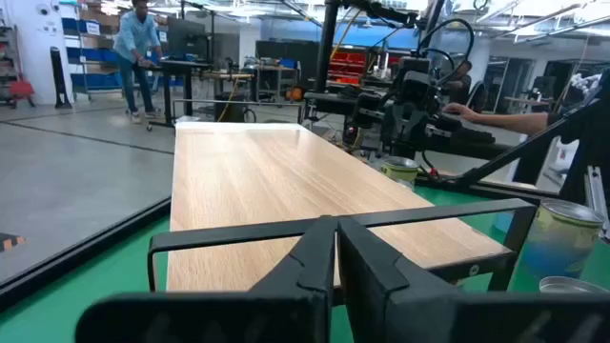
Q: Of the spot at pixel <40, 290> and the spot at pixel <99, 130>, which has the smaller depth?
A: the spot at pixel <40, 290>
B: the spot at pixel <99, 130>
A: A
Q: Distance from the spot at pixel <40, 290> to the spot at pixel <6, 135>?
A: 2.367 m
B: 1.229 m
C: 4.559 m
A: C
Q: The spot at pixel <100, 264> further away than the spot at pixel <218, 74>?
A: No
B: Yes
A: A
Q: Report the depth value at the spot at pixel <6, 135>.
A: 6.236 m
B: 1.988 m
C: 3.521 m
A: C
